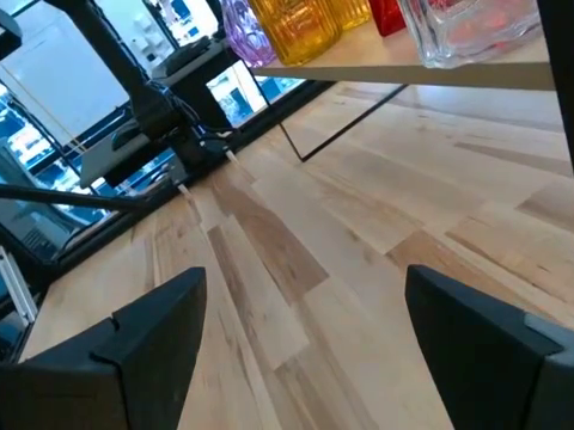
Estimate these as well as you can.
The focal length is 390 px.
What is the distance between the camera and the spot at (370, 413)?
Close to 8.9 inches.
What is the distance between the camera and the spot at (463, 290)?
Close to 3.5 inches.
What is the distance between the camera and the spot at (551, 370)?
Close to 2.3 inches.
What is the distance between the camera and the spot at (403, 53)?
Close to 8.7 inches.
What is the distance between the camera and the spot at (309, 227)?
Close to 16.2 inches.
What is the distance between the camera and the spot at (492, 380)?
Close to 2.9 inches.
